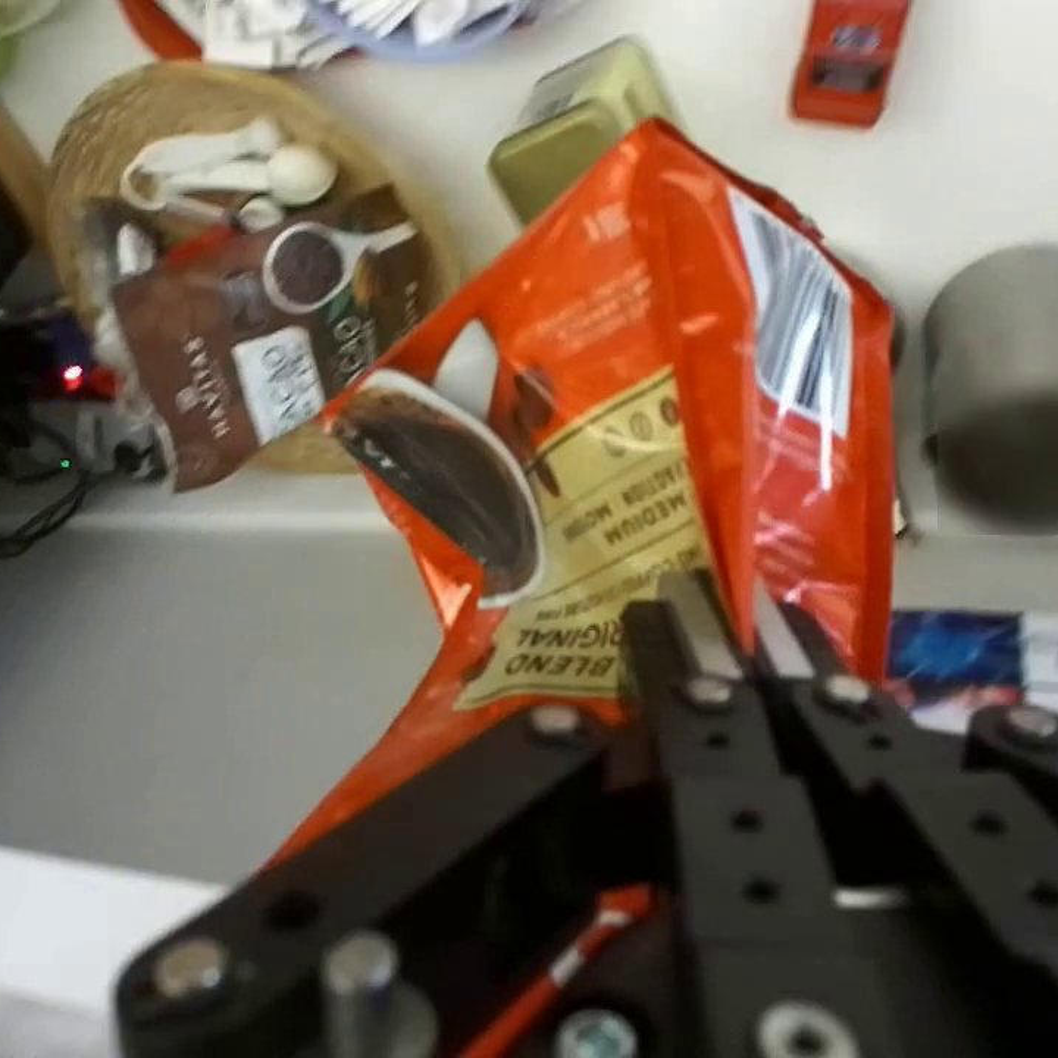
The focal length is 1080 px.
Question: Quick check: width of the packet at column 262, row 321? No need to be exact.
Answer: 12 cm

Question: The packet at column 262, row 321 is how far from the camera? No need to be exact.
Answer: 61 cm

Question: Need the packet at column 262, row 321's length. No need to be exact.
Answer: 17 cm

